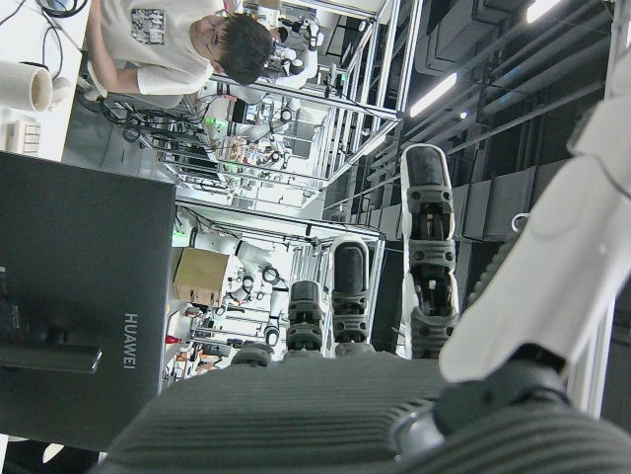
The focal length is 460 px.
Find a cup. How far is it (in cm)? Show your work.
Pixel: (25, 83)
Endpoints: (22, 109), (28, 64)
Apparent size = sqrt((28 - 22)**2 + (109 - 64)**2) = 45 px
Real size ~ 8.4 cm
Distance from the camera = focal length * real size / apparent size = 460 * 8.4 / 45 = 85.9 cm
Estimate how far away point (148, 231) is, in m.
0.66
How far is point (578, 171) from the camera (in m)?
0.07
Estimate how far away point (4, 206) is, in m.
0.66
